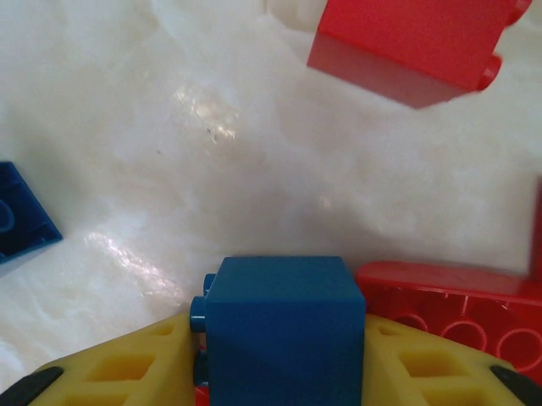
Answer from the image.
Input: Looking at a transparency of this image from the side where it reads correctly, is the red lego located at column 419, row 42 to the right or left?
Output: right
Input: Would it be wrong to deny that the blue lego located at column 283, row 321 is to the left of the red lego located at column 419, row 42, from the camera's perspective?
Output: yes
